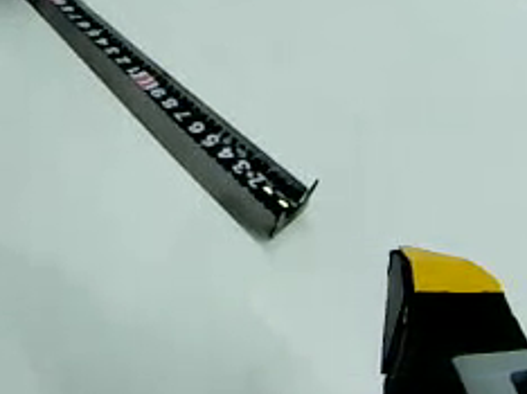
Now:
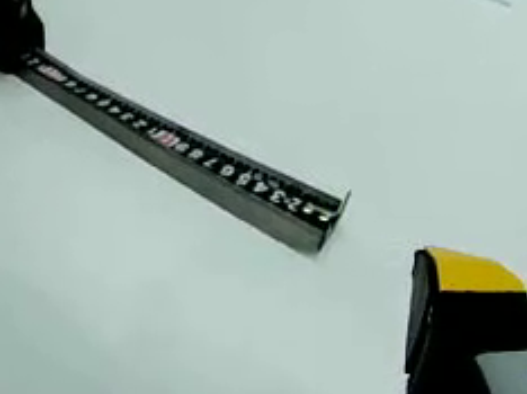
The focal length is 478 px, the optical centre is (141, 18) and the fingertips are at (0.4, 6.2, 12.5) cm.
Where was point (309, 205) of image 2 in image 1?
[271, 186]
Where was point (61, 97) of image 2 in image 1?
[56, 21]
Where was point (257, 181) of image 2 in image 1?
[225, 145]
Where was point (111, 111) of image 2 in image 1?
[99, 42]
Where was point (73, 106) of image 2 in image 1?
[65, 32]
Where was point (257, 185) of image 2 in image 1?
[223, 150]
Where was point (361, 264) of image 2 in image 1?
[325, 260]
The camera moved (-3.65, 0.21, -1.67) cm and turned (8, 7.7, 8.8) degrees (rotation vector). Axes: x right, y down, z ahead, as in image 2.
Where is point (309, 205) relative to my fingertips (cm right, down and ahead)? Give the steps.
In image 1: (271, 186)
Lens distortion: too large to triangulate
Estimated depth ≈ 20.3 cm
Right of the camera ≈ 7.9 cm
Down from the camera ≈ 8.8 cm
Offset = (right, down, depth) − fingertips = (7.9, 8.8, 20.3) − (0.4, 6.2, 12.5) = (7.5, 2.6, 7.8) cm
If I closed now, would that point be between the fingertips? no
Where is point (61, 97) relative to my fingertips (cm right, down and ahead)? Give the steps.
In image 1: (56, 21)
Lens distortion: small
Corrected for the turn = (56, 21) rotated by (-8, -7.7, -8.8) degrees = (-7, 108)
Parallax in x = -7 − 61 = -68 px
Pixels from centre = -7 − 141 = -148 px
Depth = (focal length × move right − pixels from centre × move ahead) / parallax = (478 × (-3.65) − (-148) × (-1.67)) / (-68) = (-1744.7 − 247.16) / (-68) = -1991.86 / (-68) = 29.3 cm
Right of the camera ≈ -5.0 cm
Down from the camera ≈ 5.0 cm
Offset = (right, down, depth) − fingertips = (-5.0, 5.0, 29.3) − (0.4, 6.2, 12.5) = (-5.4, -1.2, 16.8) cm
If I closed now, would that point be between the fingertips? no
